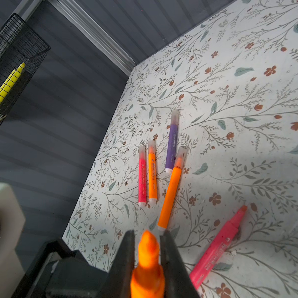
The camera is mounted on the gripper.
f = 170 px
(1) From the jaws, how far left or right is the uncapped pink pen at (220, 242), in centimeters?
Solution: 8.1 centimeters right
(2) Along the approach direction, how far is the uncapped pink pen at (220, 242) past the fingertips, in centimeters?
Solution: 6.5 centimeters
